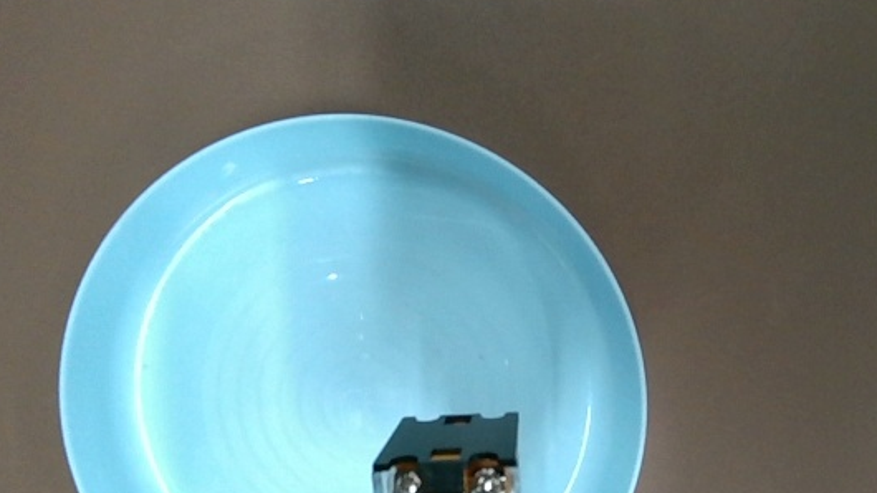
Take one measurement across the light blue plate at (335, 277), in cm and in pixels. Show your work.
Physical size: about 18.1 cm
Edge pixels: (60, 391), (631, 321)
Apparent size = sqrt((631 - 60)^2 + (391 - 321)^2) = 575 px
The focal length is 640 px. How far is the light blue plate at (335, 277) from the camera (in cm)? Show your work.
Distance from the camera = focal length * physical size / apparent size = 640 * 18.1 / 575 = 20.1 cm
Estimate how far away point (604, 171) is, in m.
0.212
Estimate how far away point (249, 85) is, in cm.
20.7
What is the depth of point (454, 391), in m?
0.218
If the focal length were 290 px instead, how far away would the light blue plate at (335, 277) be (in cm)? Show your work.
Distance from the camera = focal length * physical size / apparent size = 290 * 18.1 / 575 = 9.1 cm
